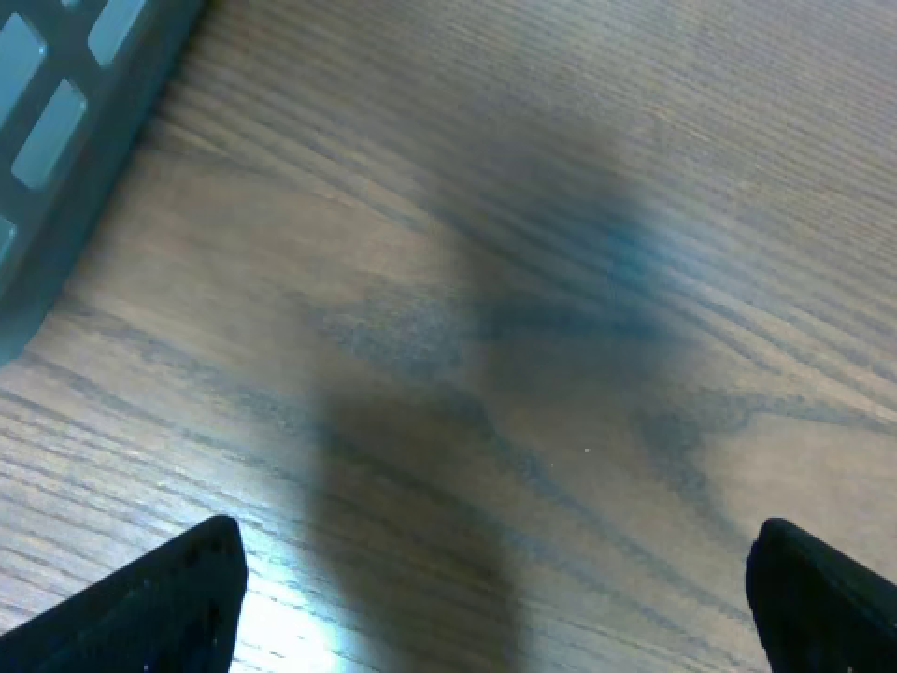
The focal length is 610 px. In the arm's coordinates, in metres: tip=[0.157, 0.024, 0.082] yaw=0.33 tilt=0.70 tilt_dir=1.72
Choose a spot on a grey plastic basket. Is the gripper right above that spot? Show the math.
Grey plastic basket: at (25, 75)
Going straight down, the gripper lands at: (442, 517)
Gap right in the image ≈ -0.098 m
Gap up in the image ≈ 0.096 m
Image right, in the arm's axes = (cos(yaw), sin(yaw)) = (cos(0.33), sin(0.33)) = (0.946, 0.324)
Image up, in the arm's axes = (-sin(yaw), cos(yaw)) = (-0.324, 0.946)
Move = gap right * image right + gap up * image up = -0.098 * (0.946, 0.324) + 0.096 * (-0.324, 0.946) = (-0.124, 0.059) m
New position = tip + move = (0.157, 0.024) + (-0.124, 0.059) = (0.033, 0.083) m
Length of the move = sqrt((-0.124)^2 + 0.059^2) = 0.137 m
Lined up (within 0.02 m)? 0.137 >= 0.02, so no
